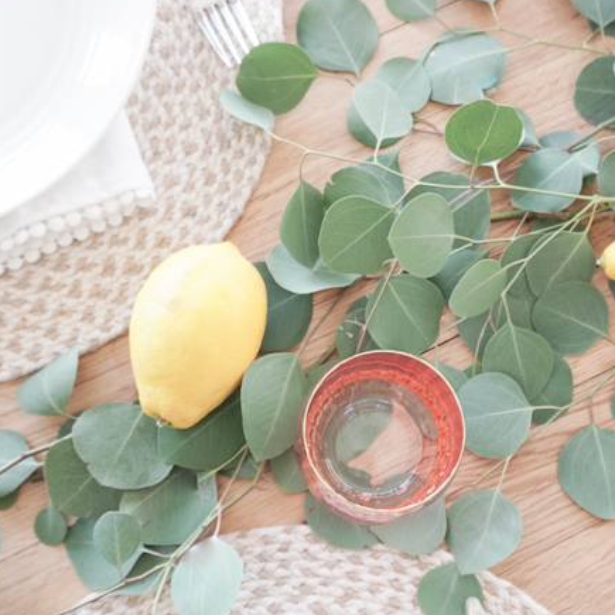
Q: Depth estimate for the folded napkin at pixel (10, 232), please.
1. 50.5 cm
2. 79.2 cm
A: 1
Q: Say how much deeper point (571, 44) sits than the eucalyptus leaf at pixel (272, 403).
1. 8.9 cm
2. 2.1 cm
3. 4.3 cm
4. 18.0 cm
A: 1
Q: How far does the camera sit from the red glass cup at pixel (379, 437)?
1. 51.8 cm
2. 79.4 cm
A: 1
